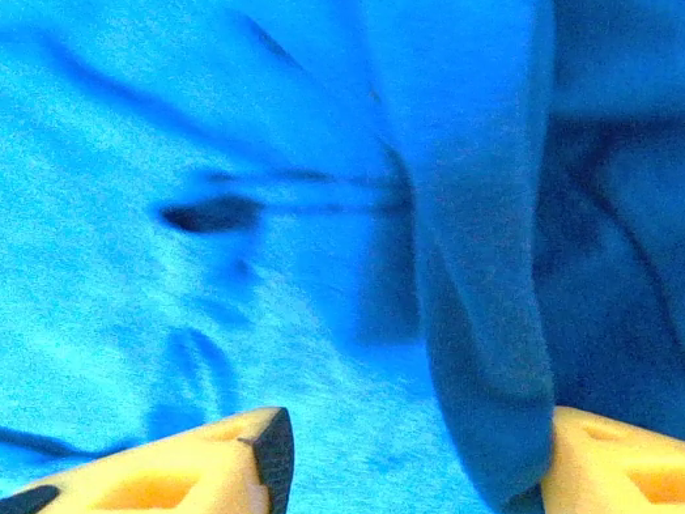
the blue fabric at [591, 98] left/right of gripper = right
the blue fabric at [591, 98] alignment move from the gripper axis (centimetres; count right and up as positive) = 3, 5
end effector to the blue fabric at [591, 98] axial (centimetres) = 3
